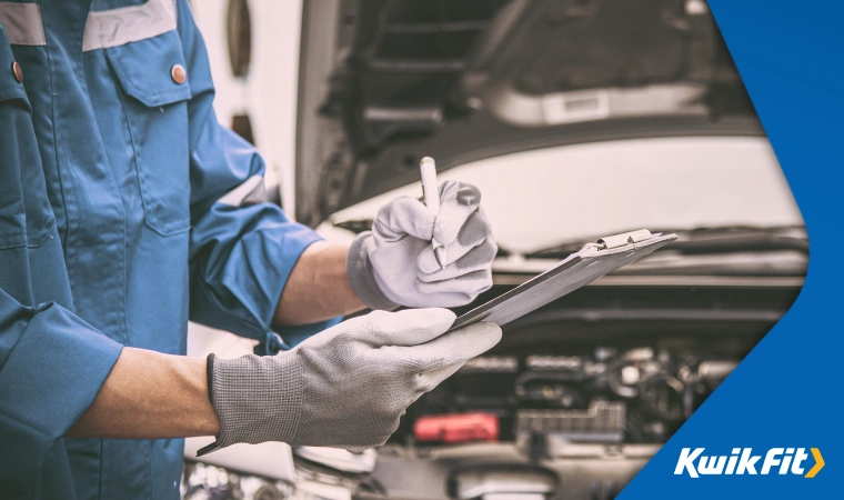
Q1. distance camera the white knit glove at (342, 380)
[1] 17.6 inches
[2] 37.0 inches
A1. 2

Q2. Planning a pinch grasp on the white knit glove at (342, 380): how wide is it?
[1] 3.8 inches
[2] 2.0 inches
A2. 1

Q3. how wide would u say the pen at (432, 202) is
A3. 0.5 inches.

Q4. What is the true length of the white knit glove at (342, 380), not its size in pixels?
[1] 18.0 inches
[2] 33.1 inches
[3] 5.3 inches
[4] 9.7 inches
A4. 4

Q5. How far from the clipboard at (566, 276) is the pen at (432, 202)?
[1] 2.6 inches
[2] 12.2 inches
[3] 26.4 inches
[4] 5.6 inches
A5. 4

